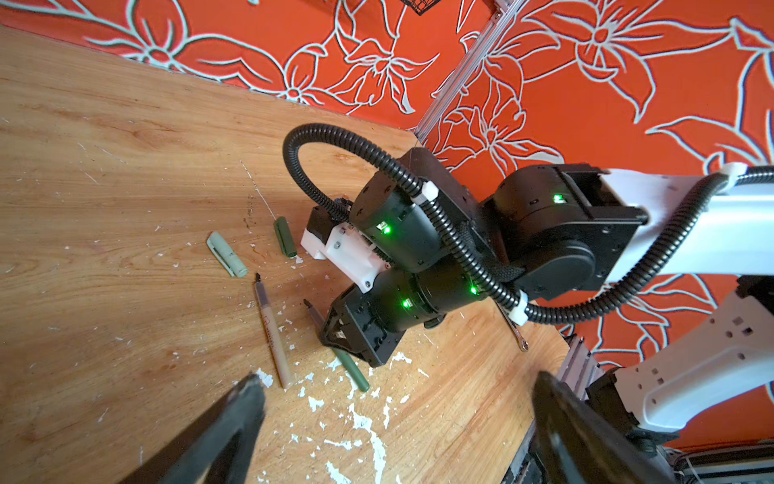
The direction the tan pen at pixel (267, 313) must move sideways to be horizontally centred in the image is right.
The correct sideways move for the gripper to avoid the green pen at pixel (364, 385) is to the right.
